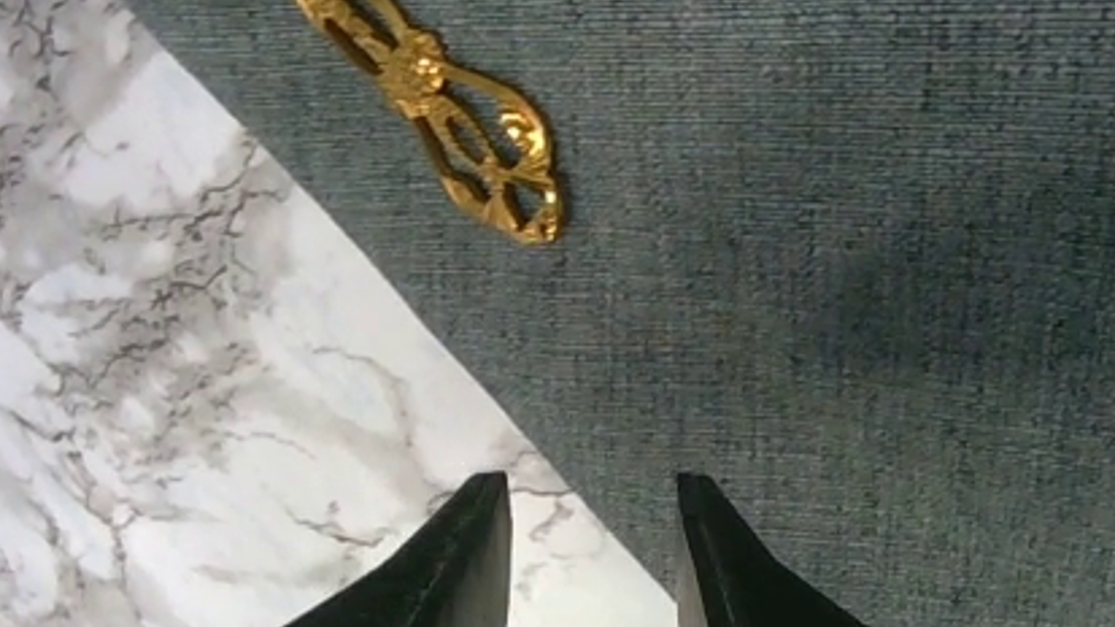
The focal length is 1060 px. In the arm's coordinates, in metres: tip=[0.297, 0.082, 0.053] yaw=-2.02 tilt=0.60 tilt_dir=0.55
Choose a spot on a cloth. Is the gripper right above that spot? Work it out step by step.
Cloth: pixel (1008, 68)
Where the gripper would land: (696, 385)
Offset right in the image ≈ 0.040 m
Offset up in the image ≈ 0.057 m
Image right, in the arm's axes = (cos(yaw), sin(yaw)) = (cos(-2.02), sin(-2.02)) = (-0.434, -0.901)
Image up, in the arm's axes = (-sin(yaw), cos(yaw)) = (0.901, -0.434)
Move = offset right × image right + offset up × image up = 0.040 × (-0.434, -0.901) + 0.057 × (0.901, -0.434) = (0.034, -0.061) m
New position = tip + move = (0.297, 0.082) + (0.034, -0.061) = (0.331, 0.021) m
Distance to move = √(0.034² + (-0.061)²) = 0.070 m
Lined up (within 0.02 m)? 0.070 ≥ 0.02, so no
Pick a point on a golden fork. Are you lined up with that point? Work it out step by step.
Golden fork: pixel (498, 171)
Where the gripper would land: (696, 385)
Offset right in the image ≈ -0.034 m
Offset up in the image ≈ 0.031 m
Image right, in the arm's axes = (cos(yaw), sin(yaw)) = (cos(-2.02), sin(-2.02)) = (-0.434, -0.901)
Image up, in the arm's axes = (-sin(yaw), cos(yaw)) = (0.901, -0.434)
Move = offset right × image right + offset up × image up = -0.034 × (-0.434, -0.901) + 0.031 × (0.901, -0.434) = (0.043, 0.017) m
New position = tip + move = (0.297, 0.082) + (0.043, 0.017) = (0.340, 0.099) m
Distance to move = √(0.043² + 0.017²) = 0.046 m
Lined up (within 0.02 m)? 0.046 ≥ 0.02, so no
